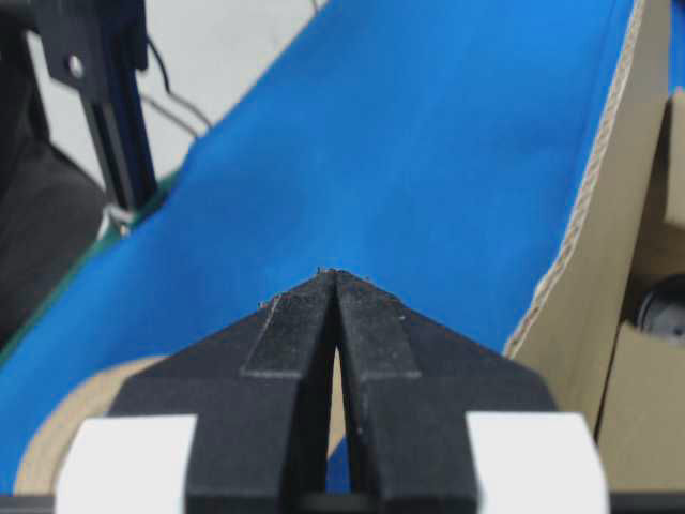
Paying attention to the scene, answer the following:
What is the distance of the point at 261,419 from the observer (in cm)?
8.7

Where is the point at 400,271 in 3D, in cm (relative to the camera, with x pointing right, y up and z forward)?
(3.7, -0.3, 40.8)

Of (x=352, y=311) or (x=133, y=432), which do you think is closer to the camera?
(x=133, y=432)

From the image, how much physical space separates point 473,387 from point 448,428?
0.040 feet

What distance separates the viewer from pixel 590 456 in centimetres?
7.8

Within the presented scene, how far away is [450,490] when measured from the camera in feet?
0.251

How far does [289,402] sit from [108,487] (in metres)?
0.024

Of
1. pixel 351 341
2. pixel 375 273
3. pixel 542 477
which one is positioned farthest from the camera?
pixel 375 273

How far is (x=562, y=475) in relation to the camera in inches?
3.04

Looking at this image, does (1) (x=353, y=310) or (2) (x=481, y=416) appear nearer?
(2) (x=481, y=416)

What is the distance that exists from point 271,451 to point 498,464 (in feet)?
0.085

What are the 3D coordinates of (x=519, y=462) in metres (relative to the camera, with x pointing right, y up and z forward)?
(0.020, -0.022, 0.078)

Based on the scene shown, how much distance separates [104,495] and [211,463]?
0.040 feet

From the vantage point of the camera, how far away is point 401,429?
0.276 feet

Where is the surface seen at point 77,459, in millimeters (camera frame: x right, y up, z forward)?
(-29, -22, 79)

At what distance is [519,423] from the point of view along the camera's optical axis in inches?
3.25

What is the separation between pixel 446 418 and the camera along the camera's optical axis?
85 millimetres

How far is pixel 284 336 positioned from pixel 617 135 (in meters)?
0.126

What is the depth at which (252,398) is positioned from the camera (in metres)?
0.091

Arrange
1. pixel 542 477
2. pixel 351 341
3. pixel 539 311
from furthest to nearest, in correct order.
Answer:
pixel 539 311, pixel 351 341, pixel 542 477

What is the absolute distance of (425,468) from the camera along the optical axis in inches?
3.07

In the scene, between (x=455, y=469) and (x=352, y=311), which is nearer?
(x=455, y=469)
